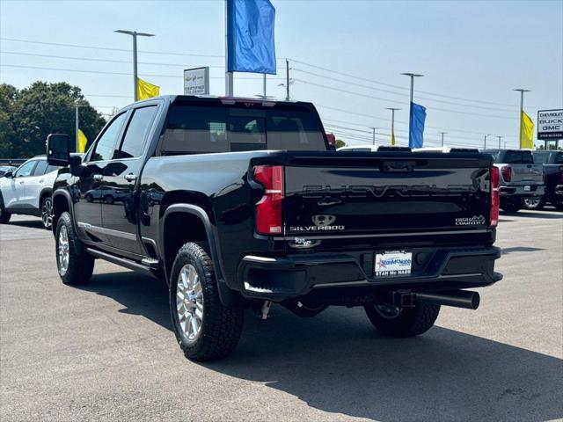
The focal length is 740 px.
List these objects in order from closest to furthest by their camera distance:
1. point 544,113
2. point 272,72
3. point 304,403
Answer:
point 304,403 < point 272,72 < point 544,113

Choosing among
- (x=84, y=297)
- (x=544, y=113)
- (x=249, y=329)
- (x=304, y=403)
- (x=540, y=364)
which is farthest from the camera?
(x=544, y=113)

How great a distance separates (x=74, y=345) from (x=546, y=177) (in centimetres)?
2120

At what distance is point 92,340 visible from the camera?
6258 millimetres

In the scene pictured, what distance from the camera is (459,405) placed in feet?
15.2

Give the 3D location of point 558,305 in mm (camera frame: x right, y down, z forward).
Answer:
(2983, 1020, 7930)

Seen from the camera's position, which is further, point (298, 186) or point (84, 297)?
point (84, 297)

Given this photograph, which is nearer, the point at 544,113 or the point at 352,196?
the point at 352,196

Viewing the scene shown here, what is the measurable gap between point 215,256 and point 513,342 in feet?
9.09

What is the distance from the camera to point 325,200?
4820 millimetres

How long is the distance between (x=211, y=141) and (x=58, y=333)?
2269 millimetres

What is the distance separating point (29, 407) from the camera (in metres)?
4.56

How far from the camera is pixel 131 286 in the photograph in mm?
9008

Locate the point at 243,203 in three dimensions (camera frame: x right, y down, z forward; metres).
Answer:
(-0.26, -0.05, 4.90)

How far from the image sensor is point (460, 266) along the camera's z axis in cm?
528

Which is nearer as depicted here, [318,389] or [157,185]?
[318,389]

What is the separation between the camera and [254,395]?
4.83m

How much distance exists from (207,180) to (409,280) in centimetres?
162

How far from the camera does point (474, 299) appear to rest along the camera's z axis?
523 cm

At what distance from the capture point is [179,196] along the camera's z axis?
19.3 ft

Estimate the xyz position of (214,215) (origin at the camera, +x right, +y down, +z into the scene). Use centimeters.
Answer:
(-48, 3, 524)

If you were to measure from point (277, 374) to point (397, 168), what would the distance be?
1.71 meters

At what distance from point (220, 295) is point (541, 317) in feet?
12.1
